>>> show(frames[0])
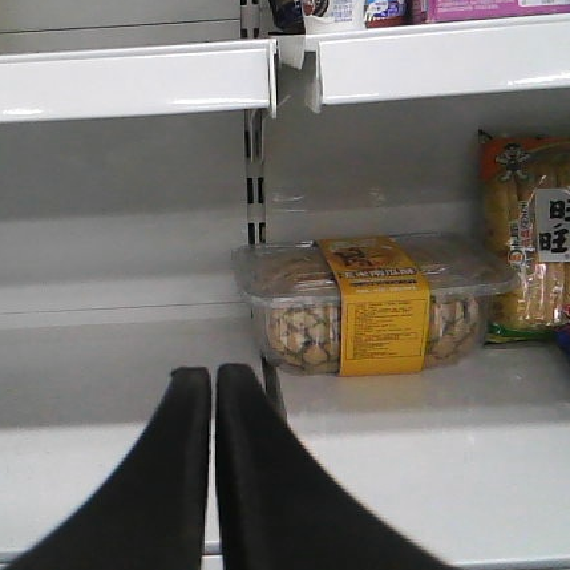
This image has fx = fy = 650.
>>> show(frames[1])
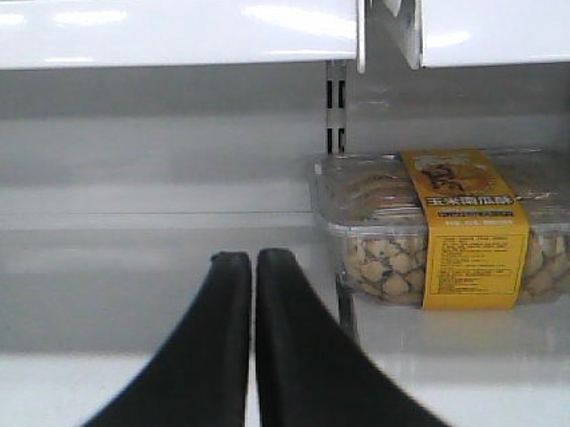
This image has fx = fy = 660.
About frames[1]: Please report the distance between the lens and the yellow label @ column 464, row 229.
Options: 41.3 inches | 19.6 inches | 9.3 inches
19.6 inches

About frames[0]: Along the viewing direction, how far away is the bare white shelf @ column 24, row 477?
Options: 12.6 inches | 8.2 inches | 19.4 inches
19.4 inches

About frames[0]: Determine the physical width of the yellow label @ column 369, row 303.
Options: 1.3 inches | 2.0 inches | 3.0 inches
3.0 inches

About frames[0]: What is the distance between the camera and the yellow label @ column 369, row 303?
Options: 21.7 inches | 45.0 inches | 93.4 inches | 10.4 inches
21.7 inches

